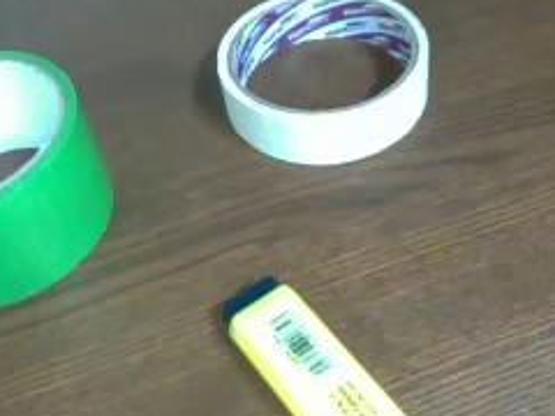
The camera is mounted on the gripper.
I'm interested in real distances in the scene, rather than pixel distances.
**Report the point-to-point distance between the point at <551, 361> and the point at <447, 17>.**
184 millimeters

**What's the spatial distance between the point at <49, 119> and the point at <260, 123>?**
86 millimeters

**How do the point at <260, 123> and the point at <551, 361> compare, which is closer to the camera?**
The point at <551, 361>

